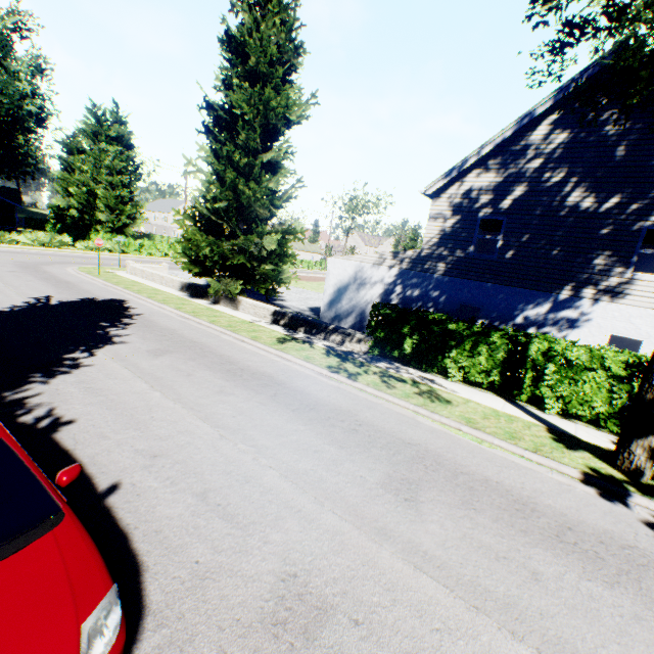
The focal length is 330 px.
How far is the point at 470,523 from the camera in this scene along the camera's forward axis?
5.02m

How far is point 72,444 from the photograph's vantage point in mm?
5418

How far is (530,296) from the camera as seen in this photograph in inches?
488

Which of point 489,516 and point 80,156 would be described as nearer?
point 489,516

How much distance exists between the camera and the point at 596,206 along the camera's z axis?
11.1m

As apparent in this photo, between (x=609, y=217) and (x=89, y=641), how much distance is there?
1523cm

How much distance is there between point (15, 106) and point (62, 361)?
3188 cm

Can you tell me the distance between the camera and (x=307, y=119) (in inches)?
685

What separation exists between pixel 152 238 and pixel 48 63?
36.4 metres

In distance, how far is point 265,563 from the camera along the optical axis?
3.90m

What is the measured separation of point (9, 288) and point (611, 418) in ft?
75.9

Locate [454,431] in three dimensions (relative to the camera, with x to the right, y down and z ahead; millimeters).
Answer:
(3073, 2530, 7898)

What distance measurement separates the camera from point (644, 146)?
1028cm

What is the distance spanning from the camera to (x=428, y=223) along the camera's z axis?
47.2 ft

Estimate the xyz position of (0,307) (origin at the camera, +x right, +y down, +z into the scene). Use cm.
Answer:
(-1193, -73, 1195)

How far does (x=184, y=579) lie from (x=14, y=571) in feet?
5.53

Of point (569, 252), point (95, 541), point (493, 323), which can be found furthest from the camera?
point (493, 323)

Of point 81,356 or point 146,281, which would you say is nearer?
point 81,356

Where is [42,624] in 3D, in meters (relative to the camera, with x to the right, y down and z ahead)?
(-1.93, 2.02, 2.22)

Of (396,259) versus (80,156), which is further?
(80,156)

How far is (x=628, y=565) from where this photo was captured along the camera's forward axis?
470 cm

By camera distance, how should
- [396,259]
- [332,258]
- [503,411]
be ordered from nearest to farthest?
1. [503,411]
2. [396,259]
3. [332,258]

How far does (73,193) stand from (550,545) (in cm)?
6550
